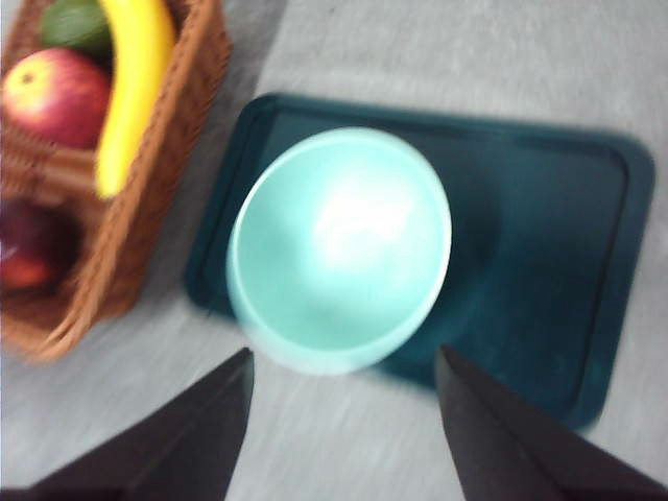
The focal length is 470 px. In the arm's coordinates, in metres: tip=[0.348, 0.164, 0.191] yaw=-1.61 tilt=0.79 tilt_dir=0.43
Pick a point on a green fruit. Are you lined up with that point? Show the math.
Green fruit: at (76, 23)
Going straight down, the gripper lands at: (457, 385)
Offset right in the image: about -0.242 m
Offset up in the image: about 0.251 m
Image right, in the arm's axes = (cos(yaw), sin(yaw)) = (cos(-1.61), sin(-1.61)) = (-0.039, -0.999)
Image up, in the arm's axes = (-sin(yaw), cos(yaw)) = (0.999, -0.039)
Move = offset right * image right + offset up * image up = -0.242 * (-0.039, -0.999) + 0.251 * (0.999, -0.039) = (0.260, 0.232) m
Goal = tip + move = (0.348, 0.164) + (0.260, 0.232) = (0.608, 0.396) m
Length of the move = sqrt(0.260^2 + 0.232^2) = 0.348 m
Lined up (within 0.02 m)? 0.348 >= 0.02, so no
